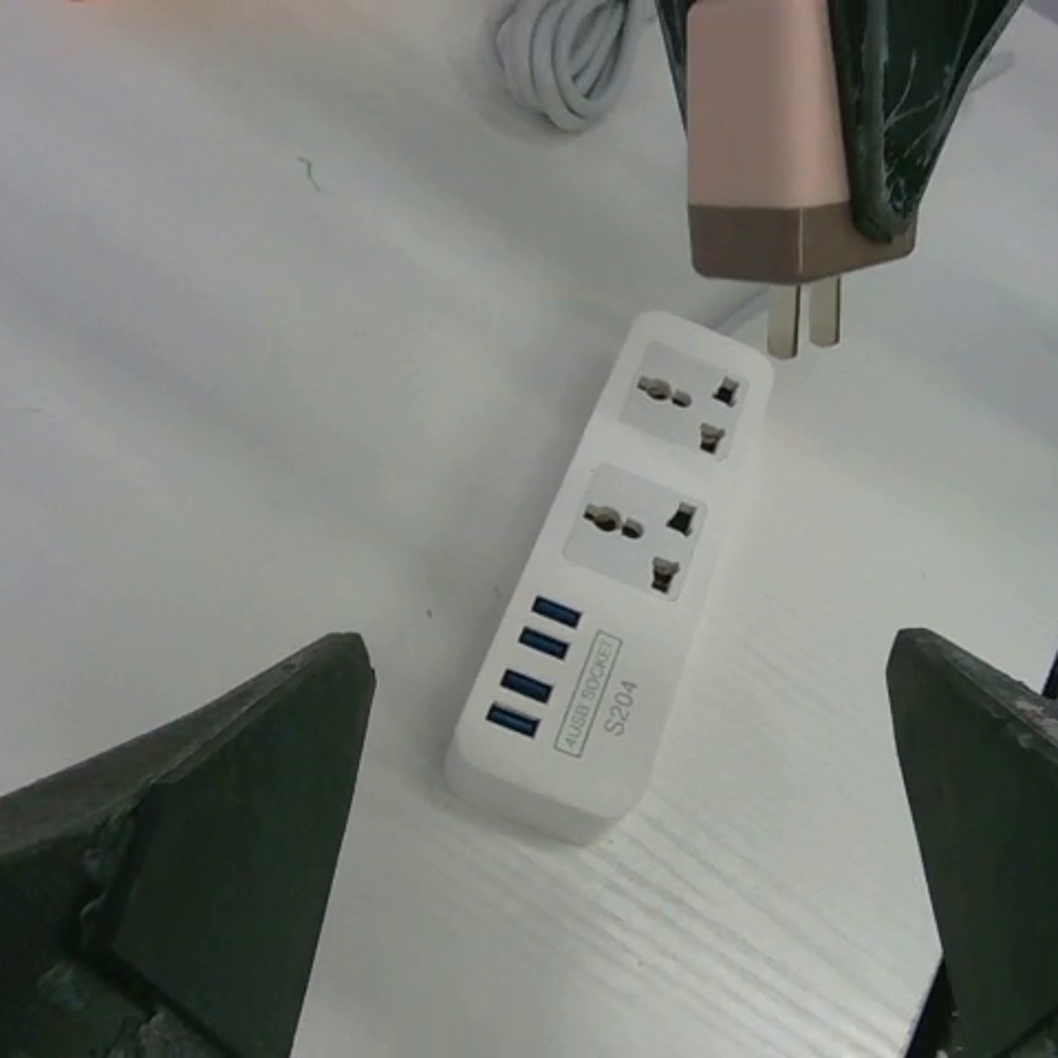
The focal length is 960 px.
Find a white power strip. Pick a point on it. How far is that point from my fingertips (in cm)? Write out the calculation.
Where the fingertips would meet: at (628, 651), depth ≈ 14.9 cm
White power strip: at (558, 737), depth ≈ 23.2 cm
Forward = object depth − fingertip depth = 23.2 − 14.9 = 8.3 cm
Right of the fingertips ≈ -1.8 cm
Down from the fingertips ≈ 3.1 cm
Straight-line distance = √(forward² + right² + down²) = √(8.3² + (-1.8)² + 3.1²) = 9.0 cm
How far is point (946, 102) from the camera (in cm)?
16.0
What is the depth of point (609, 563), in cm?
25.7
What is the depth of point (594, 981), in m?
0.237
